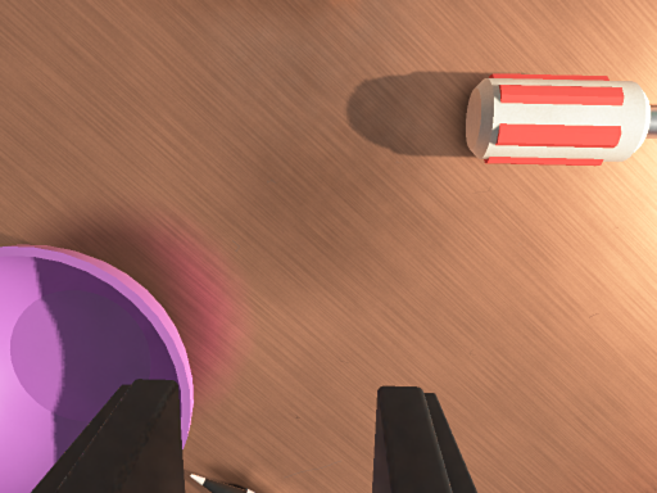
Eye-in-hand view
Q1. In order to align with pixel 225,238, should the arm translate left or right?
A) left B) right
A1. A)

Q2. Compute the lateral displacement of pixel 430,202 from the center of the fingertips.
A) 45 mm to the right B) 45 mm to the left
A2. A)

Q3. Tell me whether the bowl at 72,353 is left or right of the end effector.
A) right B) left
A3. B)

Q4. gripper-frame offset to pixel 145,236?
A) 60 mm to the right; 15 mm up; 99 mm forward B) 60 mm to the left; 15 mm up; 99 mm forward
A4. B)

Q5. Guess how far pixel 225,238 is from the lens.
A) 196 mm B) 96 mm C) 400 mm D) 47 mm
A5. A)

